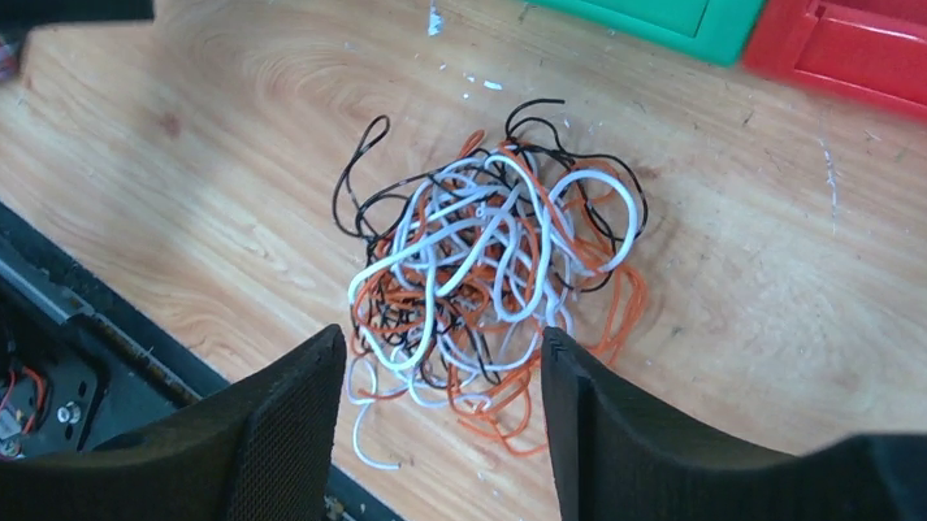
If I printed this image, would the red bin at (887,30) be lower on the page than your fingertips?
no
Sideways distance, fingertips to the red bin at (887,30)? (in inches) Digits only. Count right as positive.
4.9
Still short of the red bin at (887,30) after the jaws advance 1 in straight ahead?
yes
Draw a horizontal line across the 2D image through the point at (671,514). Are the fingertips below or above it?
above
